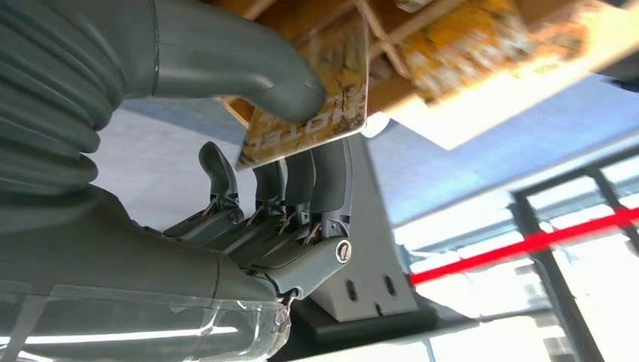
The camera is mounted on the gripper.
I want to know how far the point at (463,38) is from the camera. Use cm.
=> Looks like 16.6 cm.
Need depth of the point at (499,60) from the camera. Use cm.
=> Its depth is about 16.1 cm.
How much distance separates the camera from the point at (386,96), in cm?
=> Its depth is about 19.0 cm.
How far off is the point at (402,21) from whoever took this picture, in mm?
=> About 165 mm.
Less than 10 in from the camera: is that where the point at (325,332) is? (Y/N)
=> N
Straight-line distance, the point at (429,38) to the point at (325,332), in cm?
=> About 58.7 cm.
